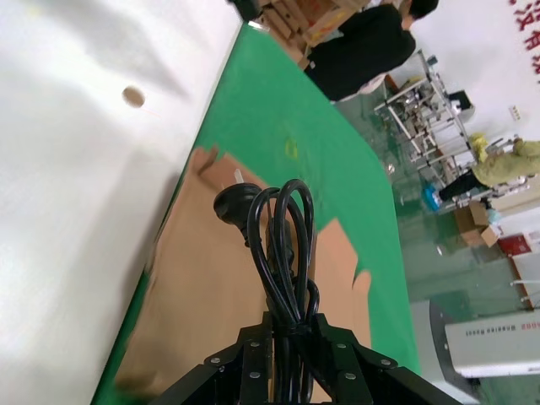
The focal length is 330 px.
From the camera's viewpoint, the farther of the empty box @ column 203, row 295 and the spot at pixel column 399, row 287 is the spot at pixel column 399, row 287.
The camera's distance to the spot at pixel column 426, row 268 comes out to 3436 mm.
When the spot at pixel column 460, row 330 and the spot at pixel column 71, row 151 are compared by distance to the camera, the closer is the spot at pixel column 71, row 151.
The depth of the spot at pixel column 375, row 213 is 794 mm.
